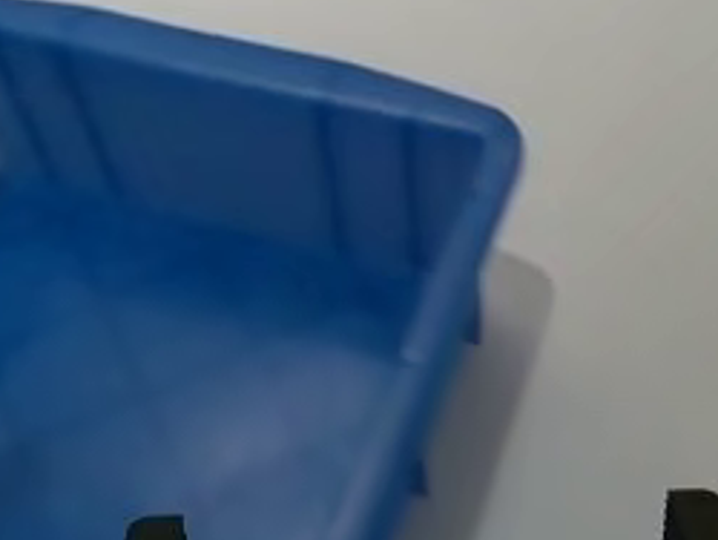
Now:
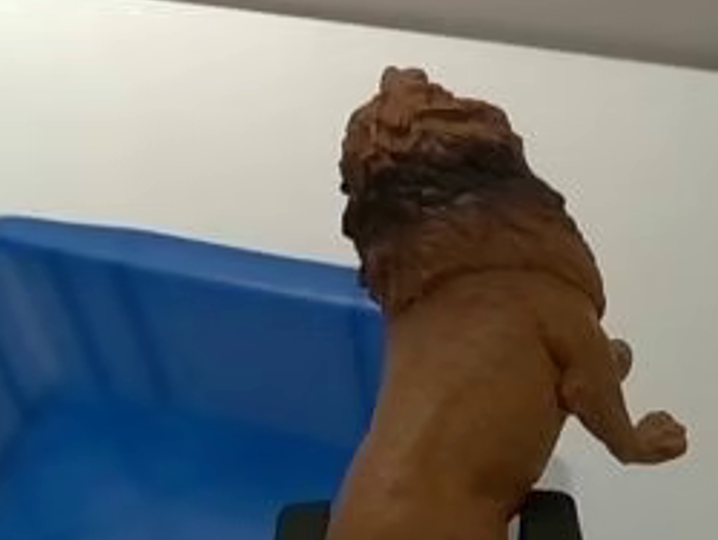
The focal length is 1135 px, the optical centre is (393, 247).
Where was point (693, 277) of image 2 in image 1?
[699, 79]
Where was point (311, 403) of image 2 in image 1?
[275, 204]
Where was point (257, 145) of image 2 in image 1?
out of view
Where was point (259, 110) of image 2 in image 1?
out of view
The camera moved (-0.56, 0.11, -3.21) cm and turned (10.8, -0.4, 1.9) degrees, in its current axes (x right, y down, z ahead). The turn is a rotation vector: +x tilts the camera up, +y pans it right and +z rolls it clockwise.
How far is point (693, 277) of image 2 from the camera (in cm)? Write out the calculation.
Same point in image 1: (699, 79)
Lens distortion: small
With the camera's turn undone = (699, 79) rotated by (-10.8, 0.4, -1.9) degrees = (702, 284)
Parallax in x = 702 - 693 = 9 px, too small to triangulate
Depth ≈ 40.9 cm
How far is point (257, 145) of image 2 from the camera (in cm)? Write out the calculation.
Same point in image 1: out of view, so can't triangulate
Depth ≈ 48.0 cm
